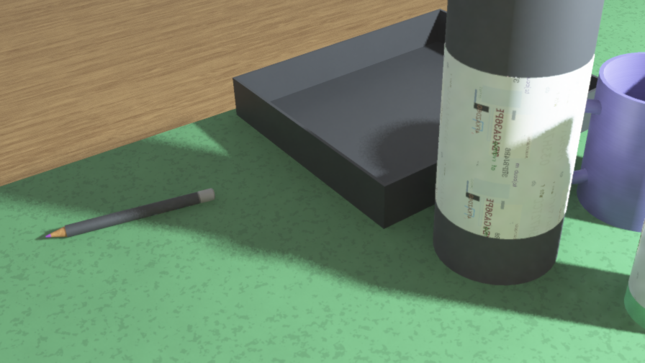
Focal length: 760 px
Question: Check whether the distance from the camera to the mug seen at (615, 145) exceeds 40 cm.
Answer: yes

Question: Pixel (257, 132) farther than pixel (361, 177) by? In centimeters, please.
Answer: 12.2

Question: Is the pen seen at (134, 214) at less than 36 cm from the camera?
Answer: no

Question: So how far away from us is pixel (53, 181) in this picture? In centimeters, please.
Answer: 63.5

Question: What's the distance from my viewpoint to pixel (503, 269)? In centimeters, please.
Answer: 50.6

